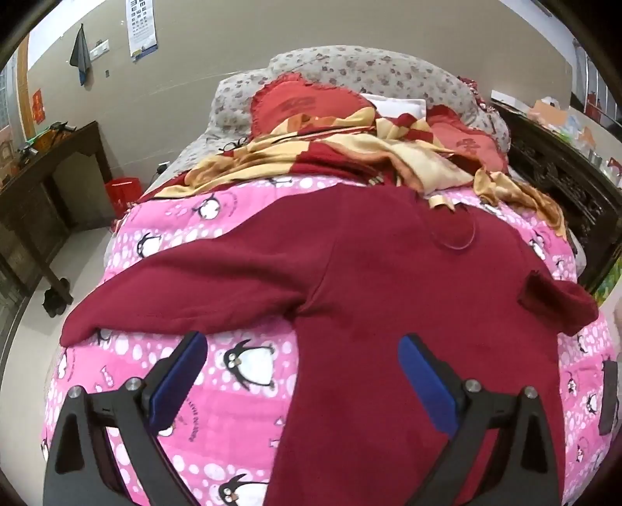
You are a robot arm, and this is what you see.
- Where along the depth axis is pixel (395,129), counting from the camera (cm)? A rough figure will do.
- approx. 42 cm
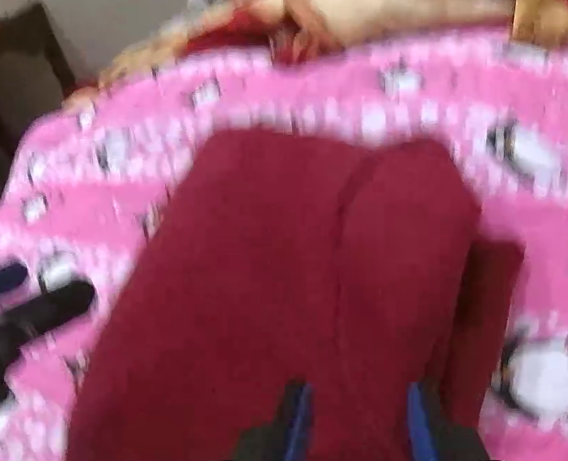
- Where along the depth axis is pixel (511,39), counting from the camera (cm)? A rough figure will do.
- approx. 32 cm
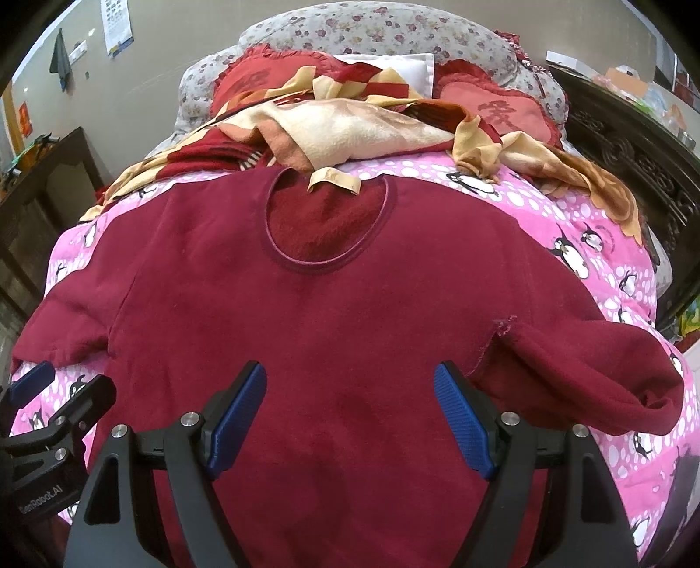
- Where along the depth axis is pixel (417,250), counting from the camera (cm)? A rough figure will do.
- approx. 17 cm
